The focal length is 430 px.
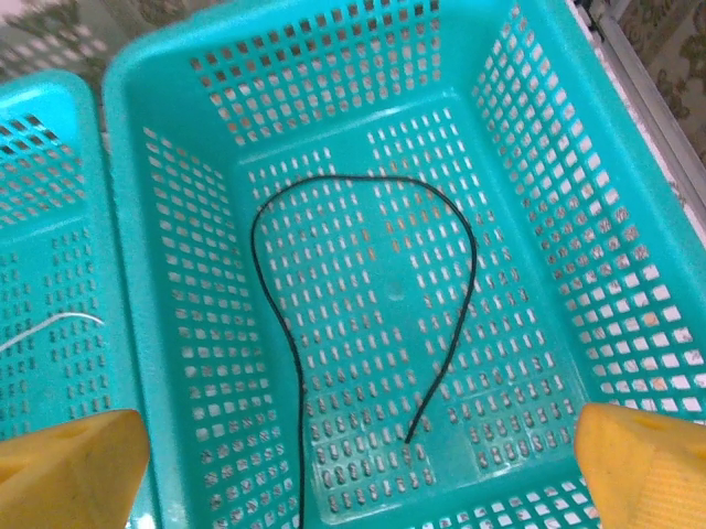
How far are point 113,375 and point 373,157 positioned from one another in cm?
22.8

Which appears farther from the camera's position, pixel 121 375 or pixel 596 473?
pixel 121 375

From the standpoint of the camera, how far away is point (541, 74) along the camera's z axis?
9.68 inches

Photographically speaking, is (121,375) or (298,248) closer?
(121,375)

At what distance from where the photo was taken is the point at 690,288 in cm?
18.8

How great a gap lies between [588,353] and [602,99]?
14.9 centimetres

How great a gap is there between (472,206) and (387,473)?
192 mm

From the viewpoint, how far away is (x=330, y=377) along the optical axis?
0.972ft

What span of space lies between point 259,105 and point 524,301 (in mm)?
232

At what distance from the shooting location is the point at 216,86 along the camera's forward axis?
0.29 m

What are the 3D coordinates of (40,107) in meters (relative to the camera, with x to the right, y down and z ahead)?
(-0.198, -0.098, 0.267)

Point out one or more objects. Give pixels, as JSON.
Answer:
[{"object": "black cable", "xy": [474, 259]}]

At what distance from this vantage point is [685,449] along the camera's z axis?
0.231ft

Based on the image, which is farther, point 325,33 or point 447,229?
point 447,229

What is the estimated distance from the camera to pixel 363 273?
0.31 meters

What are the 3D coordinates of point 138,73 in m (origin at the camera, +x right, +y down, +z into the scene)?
(-0.131, -0.115, 0.257)

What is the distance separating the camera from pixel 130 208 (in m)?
0.23

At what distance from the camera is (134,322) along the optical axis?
0.21 meters
